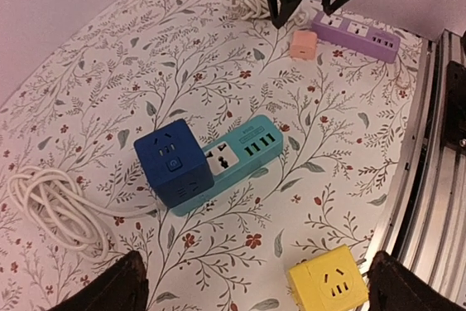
To avoid the pink plug, does the gripper go right or left?
Answer: left
Tell me: which way should the gripper move sideways to avoid the yellow cube socket, left or right?
Answer: left
Would you say the teal power strip near [252, 144] or the purple power strip near [377, 43] is farther from the gripper's fingertips?
Answer: the purple power strip
Camera-relative depth: does the yellow cube socket move closer or farther to get to the teal power strip near [252, 144]?
Answer: farther
Suppose the yellow cube socket doesn't move. Would the pink plug have to travel farther from the camera or closer to the camera to reach it?
Answer: closer
Going by the picture alone, is the purple power strip near [377, 43] up or down from the yellow cube socket? One word.
Answer: up
